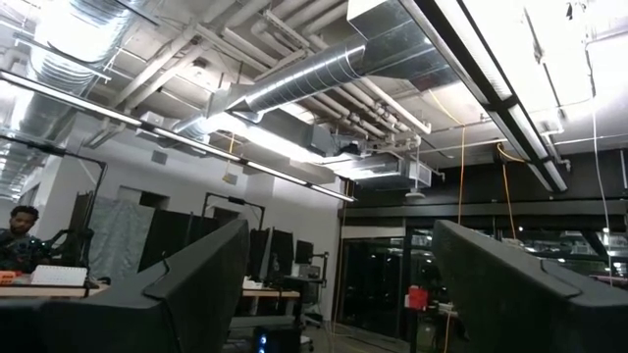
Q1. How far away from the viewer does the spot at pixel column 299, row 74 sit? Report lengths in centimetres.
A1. 265 centimeters.

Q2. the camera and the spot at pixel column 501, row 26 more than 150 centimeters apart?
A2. Yes.

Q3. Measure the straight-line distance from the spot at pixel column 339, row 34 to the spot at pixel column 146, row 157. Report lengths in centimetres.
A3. 415 centimeters.

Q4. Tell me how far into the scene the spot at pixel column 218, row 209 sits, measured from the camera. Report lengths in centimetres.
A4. 514 centimeters.

